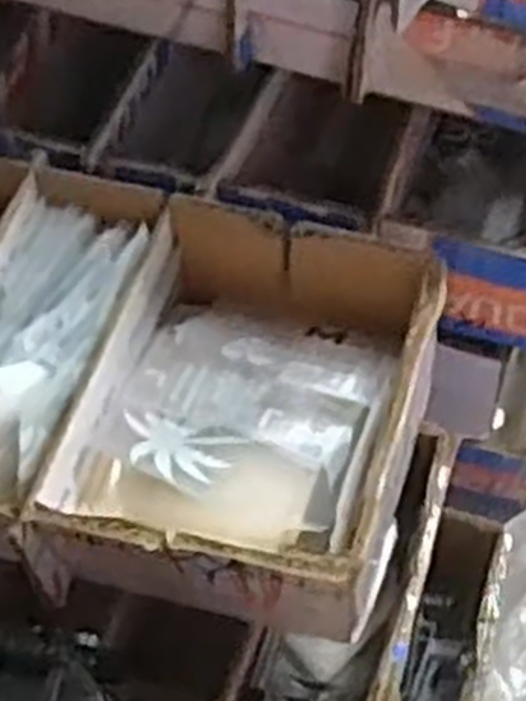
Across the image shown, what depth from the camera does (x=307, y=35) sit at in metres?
0.522

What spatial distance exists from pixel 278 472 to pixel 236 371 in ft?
0.181

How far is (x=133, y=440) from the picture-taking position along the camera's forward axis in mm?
480

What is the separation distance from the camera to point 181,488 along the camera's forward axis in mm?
466

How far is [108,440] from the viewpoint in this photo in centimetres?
47.6

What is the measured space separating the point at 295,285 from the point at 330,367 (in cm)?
4.7

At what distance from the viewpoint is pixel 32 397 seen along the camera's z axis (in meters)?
0.449

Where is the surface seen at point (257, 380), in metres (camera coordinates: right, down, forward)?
(-0.002, 0.014, 0.496)

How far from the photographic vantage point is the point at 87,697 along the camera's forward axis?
37.1cm

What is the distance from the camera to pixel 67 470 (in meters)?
0.463

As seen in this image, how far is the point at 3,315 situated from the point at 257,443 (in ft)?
0.398

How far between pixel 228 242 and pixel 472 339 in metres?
0.132

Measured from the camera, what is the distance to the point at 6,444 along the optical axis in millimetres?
449

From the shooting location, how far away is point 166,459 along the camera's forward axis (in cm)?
47.0

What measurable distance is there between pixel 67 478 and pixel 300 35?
0.227 metres

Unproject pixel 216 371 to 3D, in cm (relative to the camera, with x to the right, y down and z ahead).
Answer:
(-2.0, 1.0, 50.1)

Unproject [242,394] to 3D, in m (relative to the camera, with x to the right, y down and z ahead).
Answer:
(-0.008, 0.020, 0.493)
